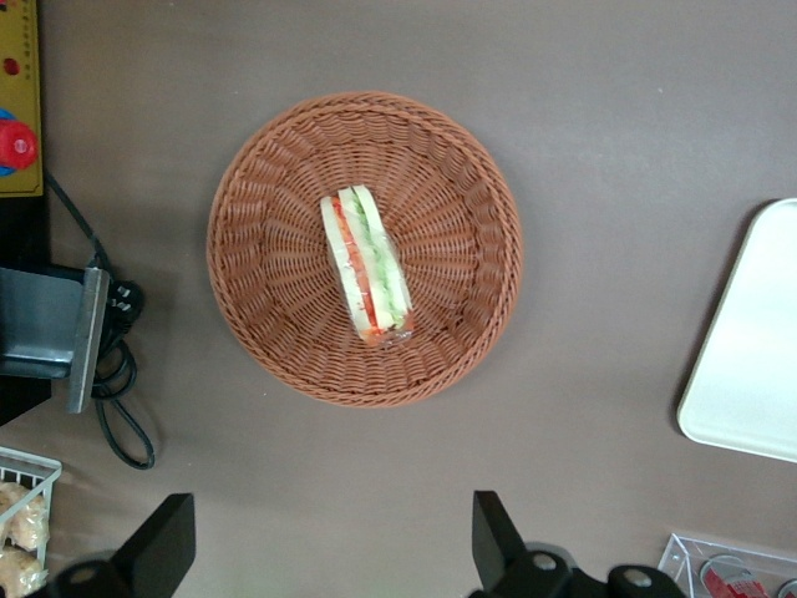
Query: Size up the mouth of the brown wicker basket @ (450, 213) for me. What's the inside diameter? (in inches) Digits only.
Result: 11
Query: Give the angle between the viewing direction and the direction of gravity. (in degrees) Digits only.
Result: 14
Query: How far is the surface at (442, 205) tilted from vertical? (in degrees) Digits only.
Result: 80
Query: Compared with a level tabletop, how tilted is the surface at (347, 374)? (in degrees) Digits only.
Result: 57
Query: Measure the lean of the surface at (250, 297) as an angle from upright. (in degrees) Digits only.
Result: 30
